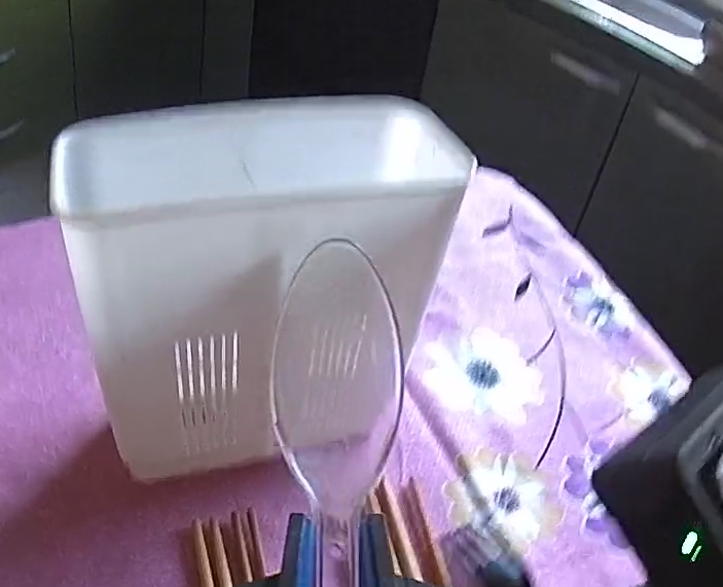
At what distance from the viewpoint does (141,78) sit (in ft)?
5.662

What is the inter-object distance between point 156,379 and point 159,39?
172.0cm

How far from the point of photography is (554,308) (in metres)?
0.427

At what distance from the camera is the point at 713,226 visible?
783 millimetres

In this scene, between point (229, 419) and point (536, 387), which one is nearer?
point (229, 419)

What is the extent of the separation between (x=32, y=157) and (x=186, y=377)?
68.02 inches

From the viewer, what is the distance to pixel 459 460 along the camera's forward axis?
0.320 metres

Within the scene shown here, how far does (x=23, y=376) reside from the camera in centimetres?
31.5

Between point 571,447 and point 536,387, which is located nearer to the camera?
point 571,447

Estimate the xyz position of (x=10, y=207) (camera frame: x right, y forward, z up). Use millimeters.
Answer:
(-976, 1579, 271)

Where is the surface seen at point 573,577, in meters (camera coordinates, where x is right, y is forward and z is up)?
(0.107, 0.277, -0.136)

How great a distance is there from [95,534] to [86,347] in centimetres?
11.9

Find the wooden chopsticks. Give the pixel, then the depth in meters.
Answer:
[227,560], 0.259 meters

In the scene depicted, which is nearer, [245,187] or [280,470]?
[245,187]

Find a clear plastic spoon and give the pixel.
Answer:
[337,355]

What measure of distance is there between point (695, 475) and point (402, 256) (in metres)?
0.134

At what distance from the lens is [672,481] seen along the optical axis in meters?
0.126

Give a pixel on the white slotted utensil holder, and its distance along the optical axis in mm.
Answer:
(258, 262), 209 mm

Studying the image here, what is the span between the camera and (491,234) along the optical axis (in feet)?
1.582

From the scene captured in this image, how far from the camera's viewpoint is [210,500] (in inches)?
11.04
